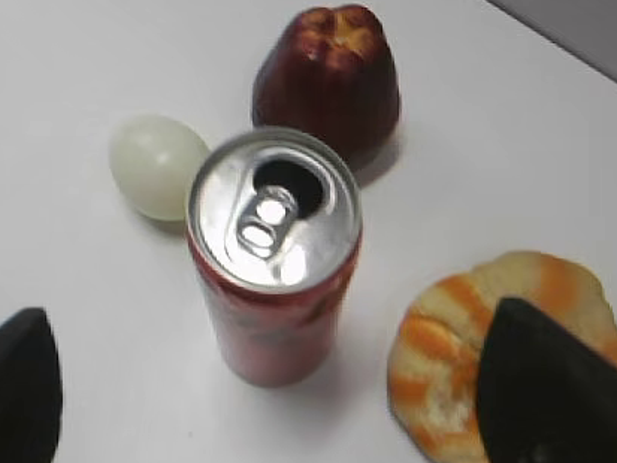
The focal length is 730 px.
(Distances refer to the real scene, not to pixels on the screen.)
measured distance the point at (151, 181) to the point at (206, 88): 8.7 cm.
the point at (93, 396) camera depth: 34.4 cm.
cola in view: Yep.
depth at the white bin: Not in view.
